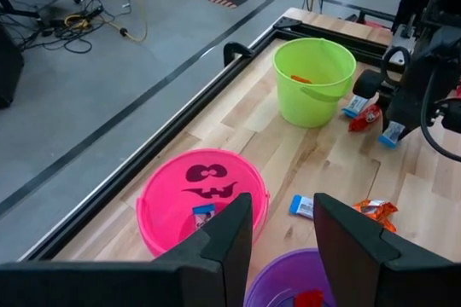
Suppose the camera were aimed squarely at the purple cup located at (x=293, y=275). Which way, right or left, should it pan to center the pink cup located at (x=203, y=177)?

left

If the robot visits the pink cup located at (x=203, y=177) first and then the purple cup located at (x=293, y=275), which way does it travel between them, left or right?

right

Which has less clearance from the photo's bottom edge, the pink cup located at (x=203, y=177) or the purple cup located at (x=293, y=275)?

the purple cup

